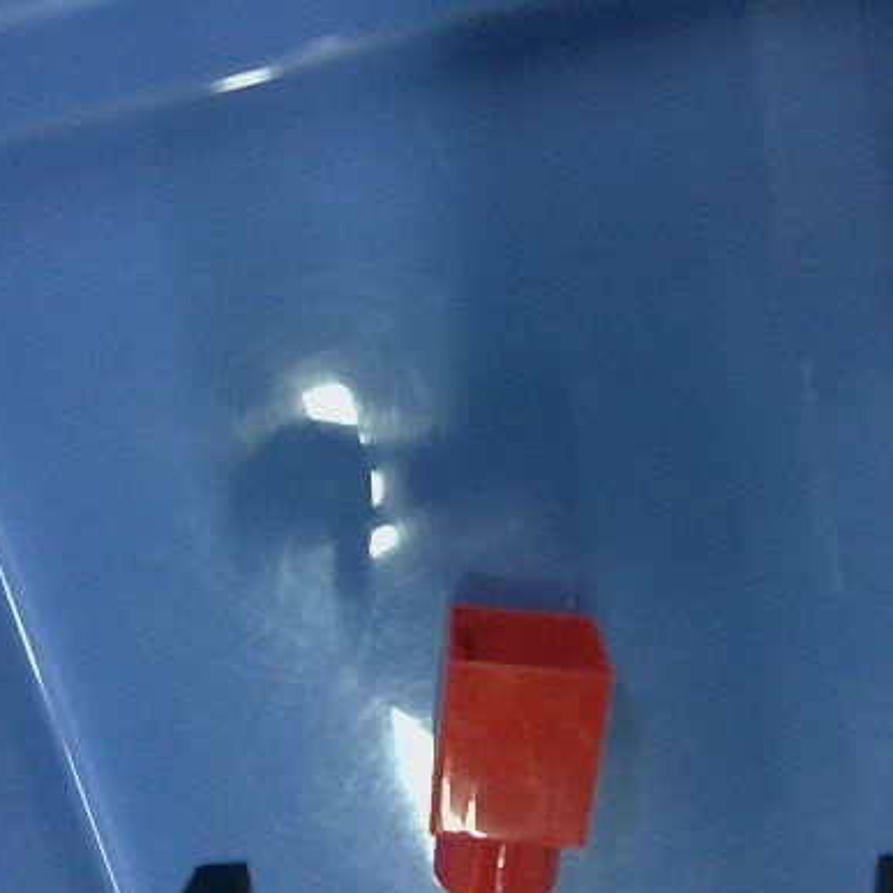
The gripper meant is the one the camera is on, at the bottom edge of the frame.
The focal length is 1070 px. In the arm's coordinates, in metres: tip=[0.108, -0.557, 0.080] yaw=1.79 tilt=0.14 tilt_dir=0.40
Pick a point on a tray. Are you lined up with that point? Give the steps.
Tray: at (769, 363)
Spot straight below the gripper: (532, 742)
Gap right in the image ≈ 0.050 m
Gap up in the image ≈ 0.069 m
Image right, in the arm's axes = (cos(yaw), sin(yaw)) = (cos(1.79), sin(1.79)) = (-0.217, 0.976)
Image up, in the arm's axes = (-sin(yaw), cos(yaw)) = (-0.976, -0.217)
Move = gap right × image right + gap up × image up = 0.050 × (-0.217, 0.976) + 0.069 × (-0.976, -0.217) = (-0.078, 0.034) m
Goal = tip + move = (0.108, -0.557) + (-0.078, 0.034) = (0.030, -0.523) m
Length of the move = √((-0.078)² + 0.034²) = 0.085 m
Lined up (within 0.02 m)? 0.085 ≥ 0.02, so no
